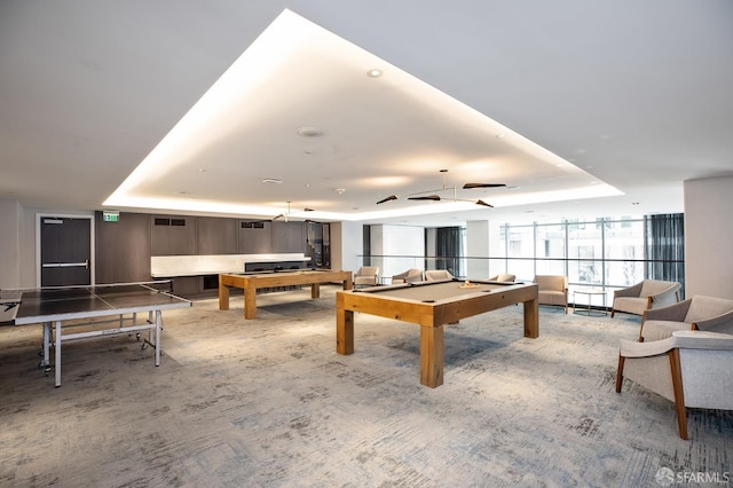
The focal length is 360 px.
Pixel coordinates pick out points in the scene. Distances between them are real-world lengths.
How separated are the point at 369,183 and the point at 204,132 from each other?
303cm

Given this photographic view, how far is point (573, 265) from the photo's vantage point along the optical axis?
15.3 m

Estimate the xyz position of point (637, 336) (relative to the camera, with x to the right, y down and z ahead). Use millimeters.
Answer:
(3801, 1294, 5055)

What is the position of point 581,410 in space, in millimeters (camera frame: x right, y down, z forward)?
(1673, 1298, 2807)

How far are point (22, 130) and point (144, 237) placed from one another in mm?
6616

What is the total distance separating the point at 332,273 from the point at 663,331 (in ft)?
18.5

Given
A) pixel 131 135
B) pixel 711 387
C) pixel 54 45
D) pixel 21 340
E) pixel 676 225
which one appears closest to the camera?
pixel 54 45

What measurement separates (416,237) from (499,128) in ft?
41.9

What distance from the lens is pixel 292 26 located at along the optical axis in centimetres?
188

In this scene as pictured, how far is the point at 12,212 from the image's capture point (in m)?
6.48

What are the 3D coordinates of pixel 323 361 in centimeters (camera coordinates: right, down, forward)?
(-48, 132, 404)

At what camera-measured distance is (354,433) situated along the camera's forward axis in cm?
250

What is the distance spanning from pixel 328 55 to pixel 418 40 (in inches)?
27.2

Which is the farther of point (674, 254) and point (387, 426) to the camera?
point (674, 254)

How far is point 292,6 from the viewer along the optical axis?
54.3 inches

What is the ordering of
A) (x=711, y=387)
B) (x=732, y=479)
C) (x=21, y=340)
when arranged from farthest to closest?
(x=21, y=340) → (x=711, y=387) → (x=732, y=479)

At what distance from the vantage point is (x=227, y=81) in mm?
2467

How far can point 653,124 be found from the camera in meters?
2.83

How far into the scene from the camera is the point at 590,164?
4125mm

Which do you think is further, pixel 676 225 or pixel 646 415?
pixel 676 225

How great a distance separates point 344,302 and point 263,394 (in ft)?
4.59

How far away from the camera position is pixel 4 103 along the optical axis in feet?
7.58

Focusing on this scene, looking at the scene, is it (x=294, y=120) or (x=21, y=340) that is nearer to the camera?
(x=294, y=120)
